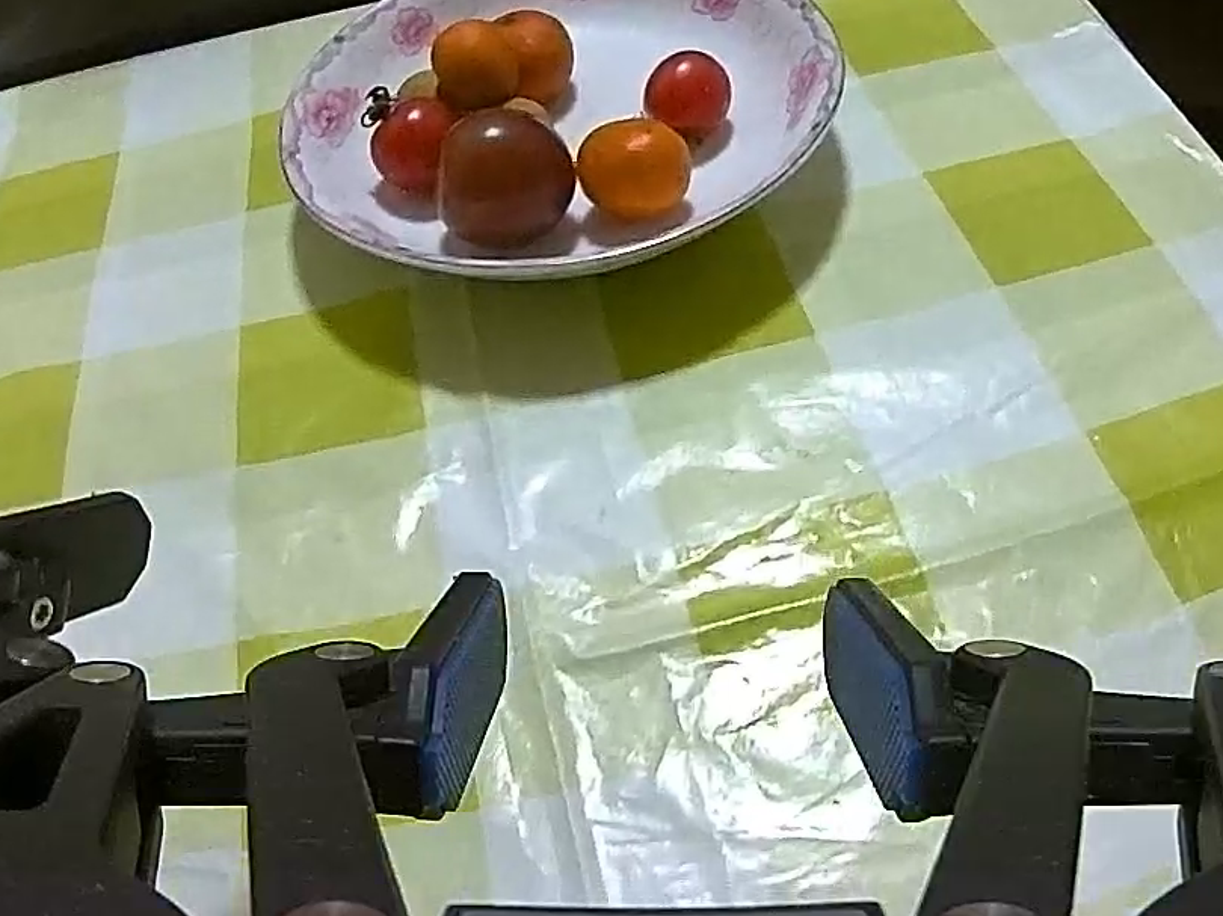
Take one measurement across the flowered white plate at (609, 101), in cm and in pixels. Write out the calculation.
Physical span ~ 18.1 cm
Opposite edges: (281, 156), (843, 62)
Apparent span = sqrt((843 - 281)**2 + (156 - 62)**2) = 570 px
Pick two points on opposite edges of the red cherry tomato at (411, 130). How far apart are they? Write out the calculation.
Physical span ~ 2.9 cm
Opposite edges: (397, 187), (420, 98)
Apparent span = sqrt((420 - 397)**2 + (187 - 98)**2) = 92 px
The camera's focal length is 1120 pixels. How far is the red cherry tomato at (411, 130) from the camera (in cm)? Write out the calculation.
Distance from the camera = focal length * physical span / apparent span = 1120 * 2.9 / 92 = 35.3 cm
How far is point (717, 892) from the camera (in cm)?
21.0
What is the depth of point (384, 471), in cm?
29.1
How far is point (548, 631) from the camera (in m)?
0.26
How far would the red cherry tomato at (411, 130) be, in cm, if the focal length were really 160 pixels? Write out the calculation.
Distance from the camera = focal length * physical span / apparent span = 160 * 2.9 / 92 = 5.0 cm
